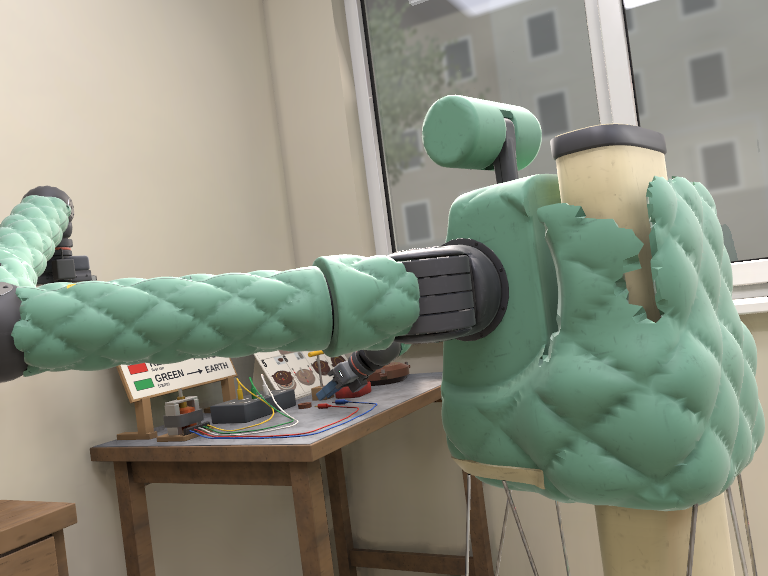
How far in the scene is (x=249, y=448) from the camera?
136.8 cm

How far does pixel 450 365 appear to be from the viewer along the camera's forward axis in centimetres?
107.4

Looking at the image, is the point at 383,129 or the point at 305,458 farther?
the point at 383,129

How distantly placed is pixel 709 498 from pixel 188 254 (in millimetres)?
1518

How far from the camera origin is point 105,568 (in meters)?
1.60

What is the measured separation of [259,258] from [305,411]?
71.3 cm

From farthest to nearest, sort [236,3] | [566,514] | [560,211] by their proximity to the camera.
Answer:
[236,3] > [566,514] > [560,211]

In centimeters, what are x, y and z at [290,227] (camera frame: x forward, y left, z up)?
(243.1, 33.2, 21.5)

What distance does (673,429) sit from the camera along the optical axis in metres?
0.82

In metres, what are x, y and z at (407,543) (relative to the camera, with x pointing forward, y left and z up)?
(2.278, -0.078, -0.850)

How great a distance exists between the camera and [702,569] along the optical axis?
0.93 meters

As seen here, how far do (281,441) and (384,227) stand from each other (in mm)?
1136

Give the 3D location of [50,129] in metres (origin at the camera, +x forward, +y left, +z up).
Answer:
(1.613, 0.785, 0.373)

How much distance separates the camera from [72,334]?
77.8 cm

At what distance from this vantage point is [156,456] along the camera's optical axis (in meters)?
1.49

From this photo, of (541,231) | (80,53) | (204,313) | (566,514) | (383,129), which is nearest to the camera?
(204,313)

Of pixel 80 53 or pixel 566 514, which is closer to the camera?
pixel 80 53

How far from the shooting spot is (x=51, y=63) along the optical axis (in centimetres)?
163.6

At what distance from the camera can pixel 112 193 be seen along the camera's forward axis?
68.96 inches

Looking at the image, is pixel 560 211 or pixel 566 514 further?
pixel 566 514

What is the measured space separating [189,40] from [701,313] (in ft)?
5.71

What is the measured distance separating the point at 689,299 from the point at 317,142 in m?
1.70

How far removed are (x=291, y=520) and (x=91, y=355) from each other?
1594 mm
